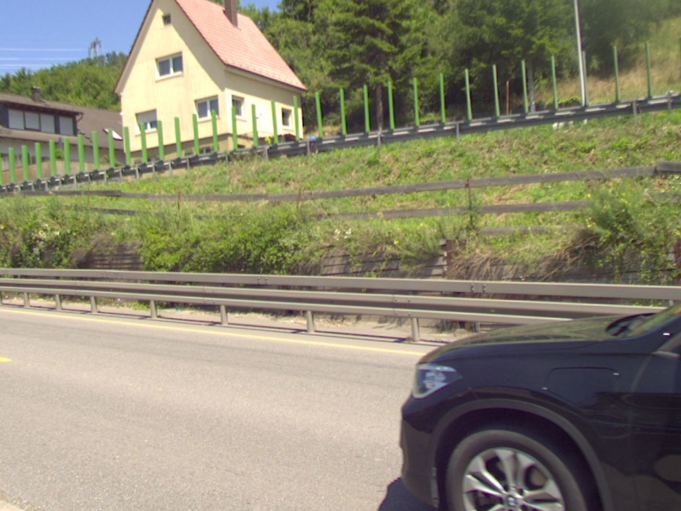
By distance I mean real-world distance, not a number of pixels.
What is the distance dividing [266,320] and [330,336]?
3015mm

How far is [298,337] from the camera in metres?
11.4

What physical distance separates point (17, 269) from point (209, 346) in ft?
39.3

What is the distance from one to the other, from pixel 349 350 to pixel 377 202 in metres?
6.77

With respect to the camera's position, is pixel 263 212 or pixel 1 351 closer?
pixel 1 351

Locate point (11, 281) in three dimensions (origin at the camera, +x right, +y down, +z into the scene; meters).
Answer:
(-7.91, 0.61, 16.81)

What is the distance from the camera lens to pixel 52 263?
61.8ft

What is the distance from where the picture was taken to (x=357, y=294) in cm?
1353

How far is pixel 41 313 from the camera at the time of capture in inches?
628

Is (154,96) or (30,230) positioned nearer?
(30,230)

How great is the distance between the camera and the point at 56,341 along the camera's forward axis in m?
11.2

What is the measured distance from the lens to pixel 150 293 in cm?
1389

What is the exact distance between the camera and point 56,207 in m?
19.2

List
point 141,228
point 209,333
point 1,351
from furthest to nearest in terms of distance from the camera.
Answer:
point 141,228 → point 209,333 → point 1,351

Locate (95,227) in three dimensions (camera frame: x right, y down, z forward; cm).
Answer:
(-627, -71, 1809)

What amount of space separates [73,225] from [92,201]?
300cm

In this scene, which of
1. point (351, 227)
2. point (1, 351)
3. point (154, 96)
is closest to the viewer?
point (1, 351)

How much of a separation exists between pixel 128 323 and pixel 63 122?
40661 millimetres

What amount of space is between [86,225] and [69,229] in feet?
2.29

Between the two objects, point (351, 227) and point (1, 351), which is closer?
point (1, 351)

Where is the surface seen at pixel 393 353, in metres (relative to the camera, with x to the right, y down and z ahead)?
(0.69, 1.26, 9.71)

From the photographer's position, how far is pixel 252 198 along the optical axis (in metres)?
15.4

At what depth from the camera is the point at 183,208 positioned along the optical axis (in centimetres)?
1644
